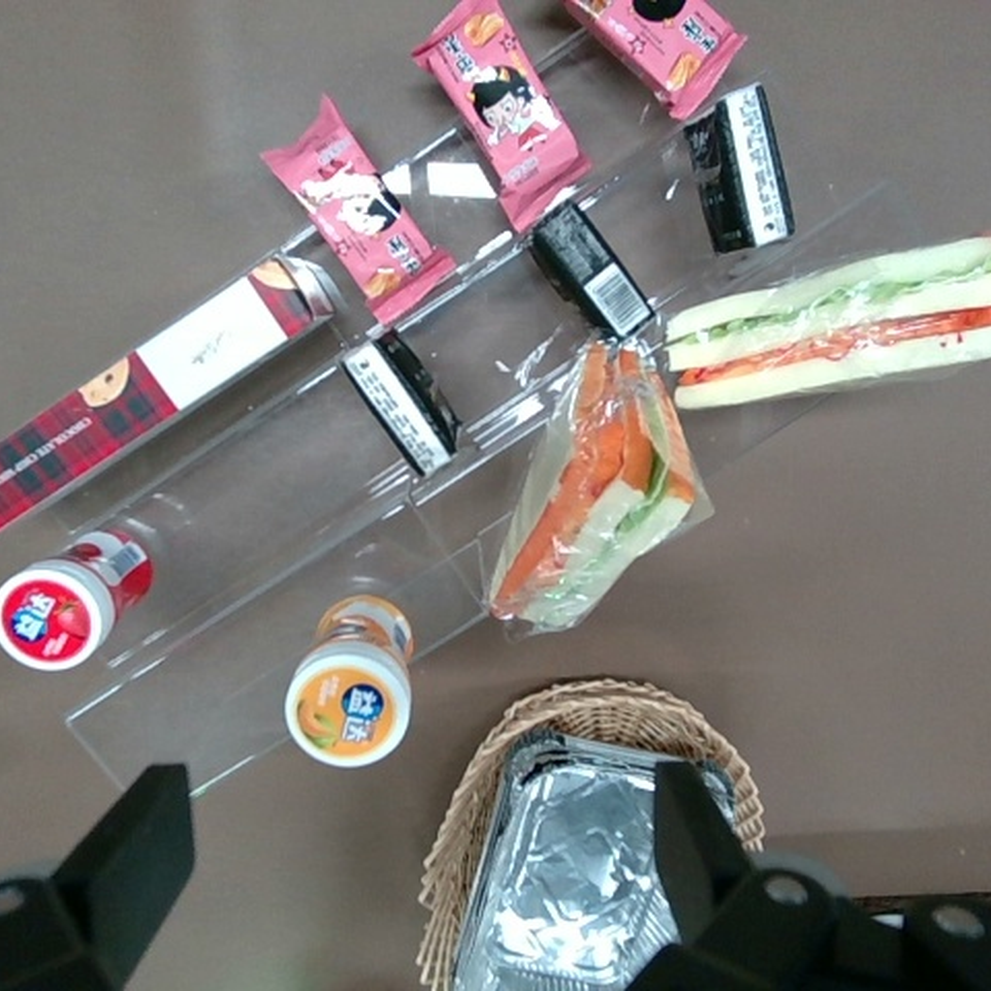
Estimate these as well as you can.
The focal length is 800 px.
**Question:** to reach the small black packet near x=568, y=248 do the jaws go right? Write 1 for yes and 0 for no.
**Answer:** 1

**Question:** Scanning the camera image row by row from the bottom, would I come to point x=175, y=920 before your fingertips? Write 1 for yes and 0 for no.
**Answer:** 1

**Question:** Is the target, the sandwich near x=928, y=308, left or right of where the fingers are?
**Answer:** right

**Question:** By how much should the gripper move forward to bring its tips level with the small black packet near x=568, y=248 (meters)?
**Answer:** 0.271

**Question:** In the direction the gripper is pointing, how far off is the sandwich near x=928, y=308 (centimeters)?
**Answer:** 18.0

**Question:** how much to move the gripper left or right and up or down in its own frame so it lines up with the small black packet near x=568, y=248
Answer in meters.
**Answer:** right 0.054, up 0.146

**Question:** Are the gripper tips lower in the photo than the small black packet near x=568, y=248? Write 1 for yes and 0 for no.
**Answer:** 1

